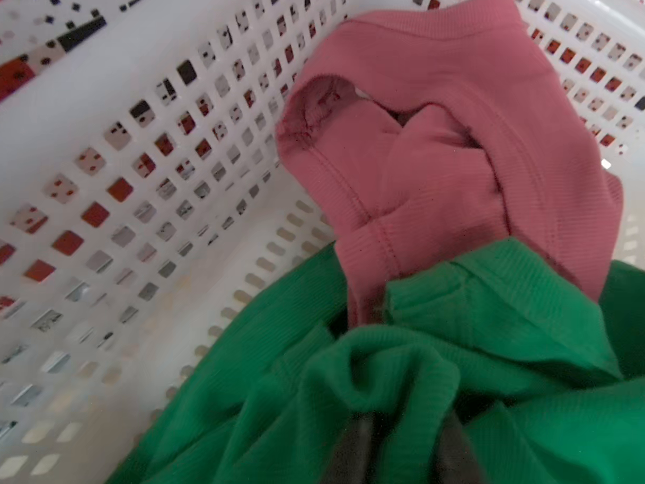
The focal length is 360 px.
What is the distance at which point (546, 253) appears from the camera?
0.136m

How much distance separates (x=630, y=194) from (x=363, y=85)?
17.9 cm

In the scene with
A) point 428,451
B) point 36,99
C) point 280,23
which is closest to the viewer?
point 428,451

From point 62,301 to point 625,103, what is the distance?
0.290m

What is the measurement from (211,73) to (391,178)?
0.086 metres

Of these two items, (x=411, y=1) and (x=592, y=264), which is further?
(x=411, y=1)

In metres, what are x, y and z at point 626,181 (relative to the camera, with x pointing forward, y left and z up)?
(0.193, -0.196, 0.036)

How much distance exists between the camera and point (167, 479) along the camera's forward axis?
0.492ft

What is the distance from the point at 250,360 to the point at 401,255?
0.229ft

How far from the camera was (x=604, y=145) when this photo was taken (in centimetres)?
19.9

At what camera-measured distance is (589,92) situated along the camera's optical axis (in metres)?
0.187

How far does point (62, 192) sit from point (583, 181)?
20.3 cm

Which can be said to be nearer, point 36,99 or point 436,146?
point 36,99

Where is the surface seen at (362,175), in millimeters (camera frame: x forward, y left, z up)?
(160, -19, 28)

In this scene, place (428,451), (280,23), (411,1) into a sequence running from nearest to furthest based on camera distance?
(428,451)
(280,23)
(411,1)

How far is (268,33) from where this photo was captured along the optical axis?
180mm

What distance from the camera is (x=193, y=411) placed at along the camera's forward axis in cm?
15.7

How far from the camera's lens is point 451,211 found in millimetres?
140

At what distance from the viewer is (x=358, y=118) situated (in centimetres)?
17.0

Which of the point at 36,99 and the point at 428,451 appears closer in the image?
the point at 428,451

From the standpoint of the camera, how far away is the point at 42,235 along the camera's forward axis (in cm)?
13.7

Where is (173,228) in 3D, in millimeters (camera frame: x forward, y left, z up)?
(190, 68, 7)
